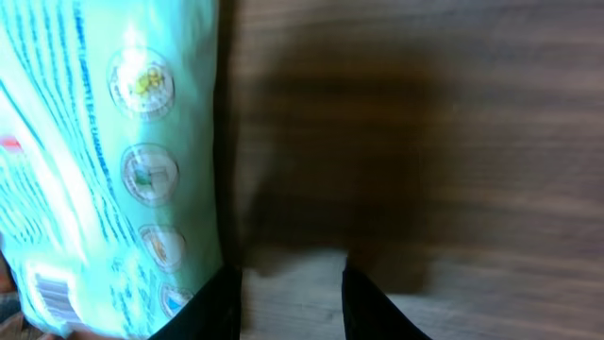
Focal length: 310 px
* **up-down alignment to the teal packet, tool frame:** Up: 22 mm
